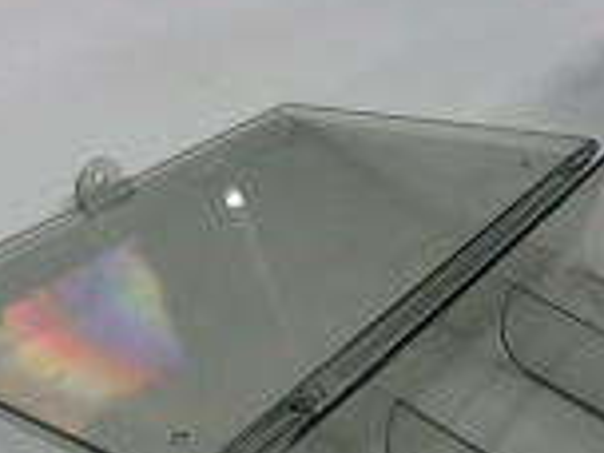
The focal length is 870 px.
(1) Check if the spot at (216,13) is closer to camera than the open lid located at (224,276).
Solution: no
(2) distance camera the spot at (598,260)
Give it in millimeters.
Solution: around 289 mm
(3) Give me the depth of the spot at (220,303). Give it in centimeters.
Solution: around 24.9 cm
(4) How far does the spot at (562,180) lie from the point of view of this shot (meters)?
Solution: around 0.244 m
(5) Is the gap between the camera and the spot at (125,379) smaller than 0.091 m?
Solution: no
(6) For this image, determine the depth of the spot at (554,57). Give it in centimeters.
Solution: around 42.2 cm
